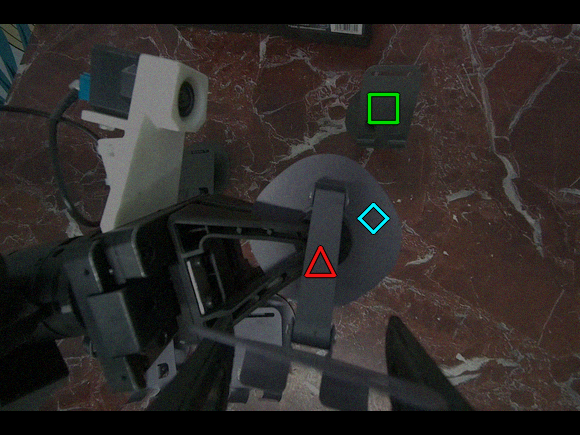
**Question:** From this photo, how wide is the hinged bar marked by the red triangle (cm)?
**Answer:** 1.5

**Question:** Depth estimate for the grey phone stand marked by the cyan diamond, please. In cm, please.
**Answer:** 13.7

